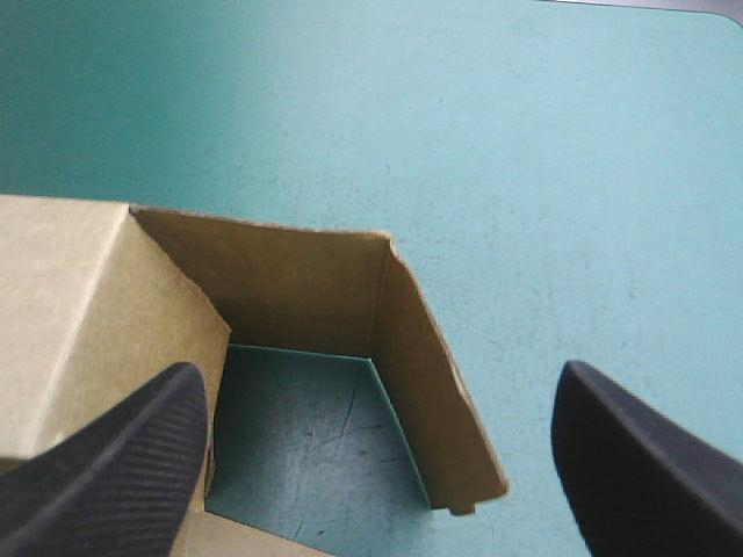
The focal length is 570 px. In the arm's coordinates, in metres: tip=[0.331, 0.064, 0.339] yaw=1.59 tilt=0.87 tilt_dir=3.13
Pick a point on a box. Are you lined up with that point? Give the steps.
Box: pixel (326, 284)
Where the gripper would land if lowered vertically: (352, 512)
Offset right in the picture ≈ -0.019 m
Offset up in the picture ≈ 0.095 m
Picture right, in the arm's axes = (cos(yaw), sin(yaw)) = (cos(1.59), sin(1.59)) = (-0.019, 1.000)
Picture up, in the arm's axes = (-sin(yaw), cos(yaw)) = (-1.000, -0.019)
Move = offset right × picture right + offset up × picture up = -0.019 × (-0.019, 1.000) + 0.095 × (-1.000, -0.019) = (-0.095, -0.021) m
Goal = tip + move = (0.331, 0.064) + (-0.095, -0.021) = (0.236, 0.043) m
Distance to move = √((-0.095)² + (-0.021)²) = 0.097 m
Lined up (within 0.02 m)? 0.097 ≥ 0.02, so no
